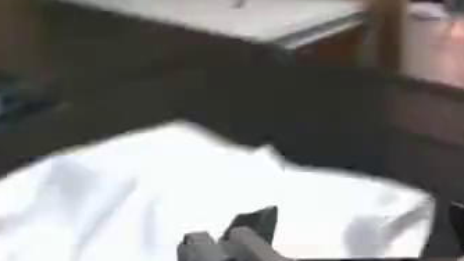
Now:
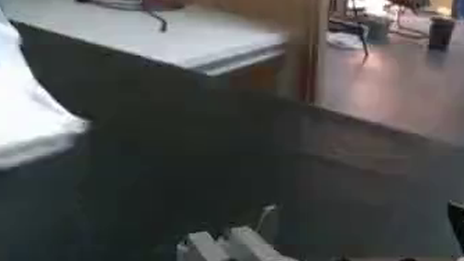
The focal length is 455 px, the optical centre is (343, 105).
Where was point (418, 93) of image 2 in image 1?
out of view
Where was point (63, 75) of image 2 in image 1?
[138, 55]
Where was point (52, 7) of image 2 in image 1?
out of view
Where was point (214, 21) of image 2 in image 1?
out of view
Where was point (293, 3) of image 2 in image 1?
out of view
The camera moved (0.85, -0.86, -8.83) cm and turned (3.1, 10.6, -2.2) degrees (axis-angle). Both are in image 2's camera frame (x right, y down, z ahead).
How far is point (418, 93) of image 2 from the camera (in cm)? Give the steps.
In image 1: out of view, so can't triangulate
Depth ≈ 378.9 cm
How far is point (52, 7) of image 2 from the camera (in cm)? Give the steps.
In image 1: out of view, so can't triangulate
Depth ≈ 130.1 cm
